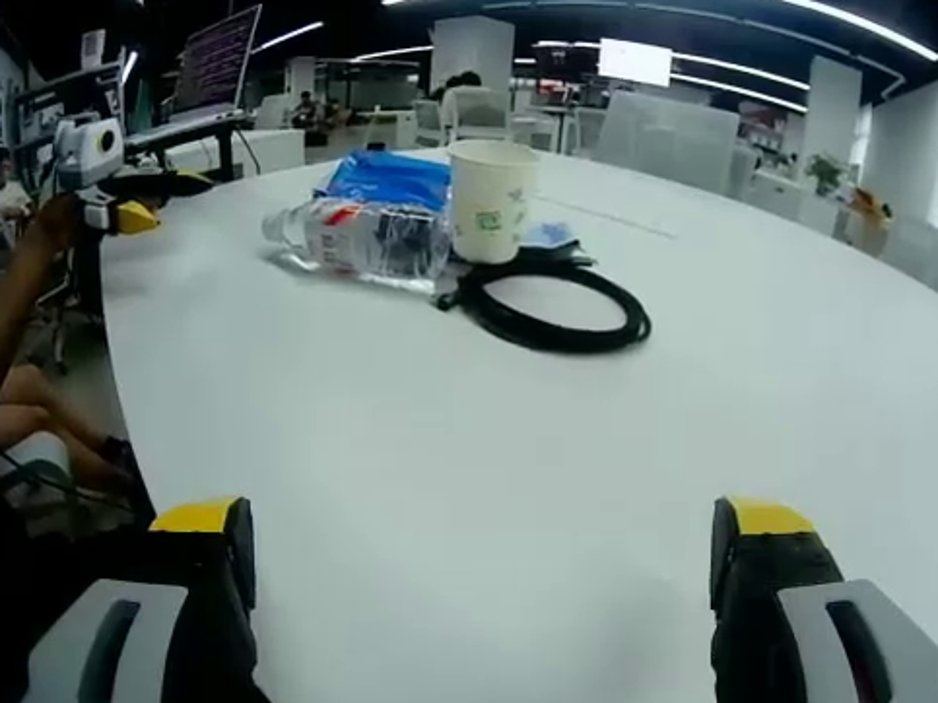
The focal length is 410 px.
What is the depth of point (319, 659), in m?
0.091
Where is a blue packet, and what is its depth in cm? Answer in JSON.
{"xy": [369, 177], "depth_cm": 37.9}
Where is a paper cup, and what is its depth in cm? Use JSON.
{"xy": [490, 169], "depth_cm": 27.0}
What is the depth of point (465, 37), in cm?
404.4
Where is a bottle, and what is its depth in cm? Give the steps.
Pixel: (379, 241)
Edges: (352, 272), (360, 202)
Apparent span = √((360 - 352)² + (272 - 202)²) = 70 px
Actual span ≈ 5.5 cm
Distance from the camera = focal length × actual span / apparent span = 410 × 5.5 / 70 = 32.2 cm
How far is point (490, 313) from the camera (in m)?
0.271
